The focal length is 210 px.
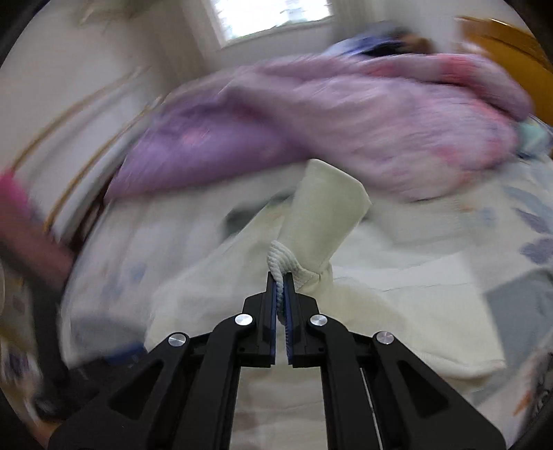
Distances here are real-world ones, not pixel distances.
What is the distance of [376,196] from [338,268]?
0.721ft

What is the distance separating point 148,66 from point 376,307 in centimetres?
316.4

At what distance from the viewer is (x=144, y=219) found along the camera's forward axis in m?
0.59

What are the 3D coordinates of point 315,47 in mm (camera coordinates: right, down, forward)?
(529, -2301, 2004)

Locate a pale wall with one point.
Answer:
(103,62)

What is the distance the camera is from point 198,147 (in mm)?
613

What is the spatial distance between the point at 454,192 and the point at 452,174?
0.06 metres

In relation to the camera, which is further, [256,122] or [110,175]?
[110,175]

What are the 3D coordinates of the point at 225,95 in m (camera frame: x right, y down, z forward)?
(-0.190, -0.511, 0.712)

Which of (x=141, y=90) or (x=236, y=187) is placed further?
(x=141, y=90)

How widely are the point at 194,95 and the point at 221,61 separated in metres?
1.95

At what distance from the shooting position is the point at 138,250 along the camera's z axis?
1.702ft

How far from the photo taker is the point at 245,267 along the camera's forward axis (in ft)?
1.22

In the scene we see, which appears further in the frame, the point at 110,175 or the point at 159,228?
the point at 110,175

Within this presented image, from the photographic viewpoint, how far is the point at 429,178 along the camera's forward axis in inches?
14.77

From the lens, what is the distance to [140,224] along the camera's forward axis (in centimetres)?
58.7

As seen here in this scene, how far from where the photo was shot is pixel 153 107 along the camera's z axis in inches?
74.13

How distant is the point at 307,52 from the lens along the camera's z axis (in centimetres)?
205.9
